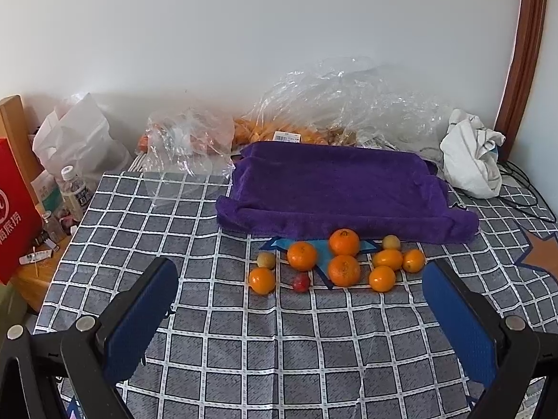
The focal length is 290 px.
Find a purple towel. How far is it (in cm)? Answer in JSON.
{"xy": [290, 190], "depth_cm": 50.2}
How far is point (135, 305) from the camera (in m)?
0.072
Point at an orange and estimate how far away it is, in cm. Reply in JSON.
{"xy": [343, 270], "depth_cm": 34.3}
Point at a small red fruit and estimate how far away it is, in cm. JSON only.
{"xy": [301, 283], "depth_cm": 33.6}
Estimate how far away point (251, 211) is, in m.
0.400
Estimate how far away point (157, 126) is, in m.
0.522
